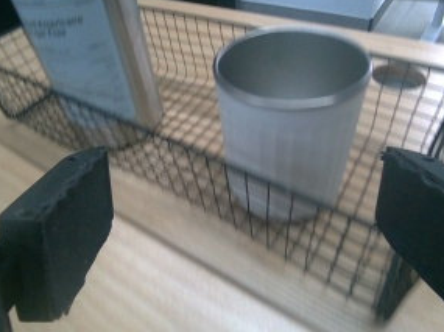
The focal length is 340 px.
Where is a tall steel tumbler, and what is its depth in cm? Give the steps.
Position in the image: (83, 35)
Edge pixels: (35, 52), (140, 26)
Apparent span = √((140 − 35)² + (52 − 26)²) = 108 px
Real span ≈ 7.8 cm
Depth = focal length × real span / apparent span = 340 × 7.8 / 108 = 24.6 cm
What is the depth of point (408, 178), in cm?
8.2
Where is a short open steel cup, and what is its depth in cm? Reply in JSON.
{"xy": [290, 111], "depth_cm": 16.8}
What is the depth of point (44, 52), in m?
0.242
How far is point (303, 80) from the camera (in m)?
0.235
